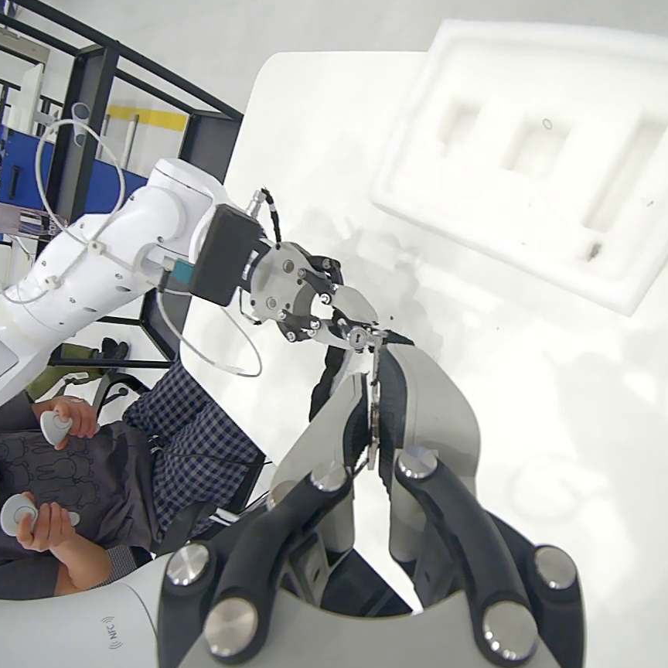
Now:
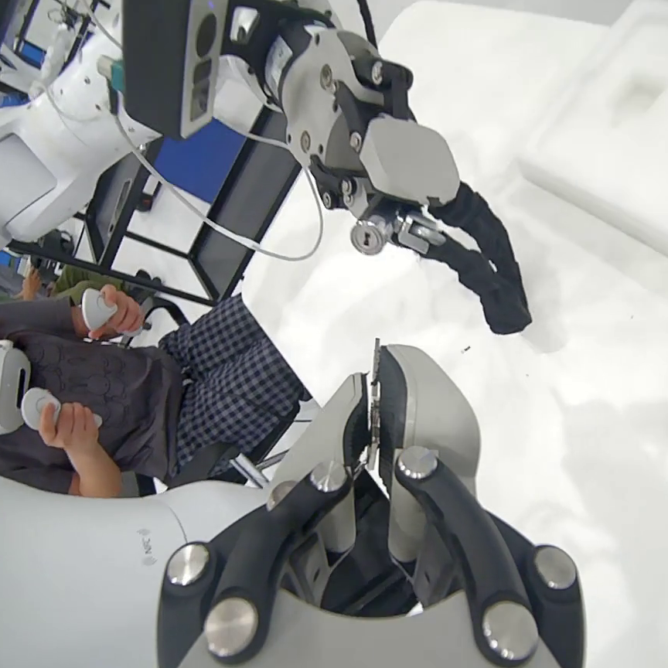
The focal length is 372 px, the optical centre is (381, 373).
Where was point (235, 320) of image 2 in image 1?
[185, 384]
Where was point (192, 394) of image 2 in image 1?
[161, 461]
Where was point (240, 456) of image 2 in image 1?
[218, 510]
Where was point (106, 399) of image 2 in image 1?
[74, 480]
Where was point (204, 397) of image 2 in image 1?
[172, 462]
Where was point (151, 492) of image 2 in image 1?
[147, 559]
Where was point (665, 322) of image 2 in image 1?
[526, 329]
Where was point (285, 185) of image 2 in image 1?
hidden
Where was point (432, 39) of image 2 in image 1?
[292, 88]
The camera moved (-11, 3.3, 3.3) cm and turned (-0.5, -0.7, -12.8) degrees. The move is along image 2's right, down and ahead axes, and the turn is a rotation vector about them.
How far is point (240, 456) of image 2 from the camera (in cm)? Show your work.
Same point in image 1: (218, 510)
Lens distortion: small
Without the rotation = (218, 510) rotated by (0.5, 0.7, 12.8) degrees = (198, 467)
Disparity in x = 198 − 240 = -42 px
Pixels from centre = 198 − 381 = -183 px
Depth = (focal length × move right − pixels from centre × move ahead) ÷ disparity = (372 × (-11) − (-183) × 3.3) ÷ (-42) = (-4092 − (-603.9)) ÷ (-42) = -3488.1 ÷ (-42) = 83.0 cm
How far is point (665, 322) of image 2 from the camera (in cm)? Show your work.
Same point in image 1: (526, 329)
Lens distortion: too large to triangulate
Estimated depth ≈ 32.6 cm
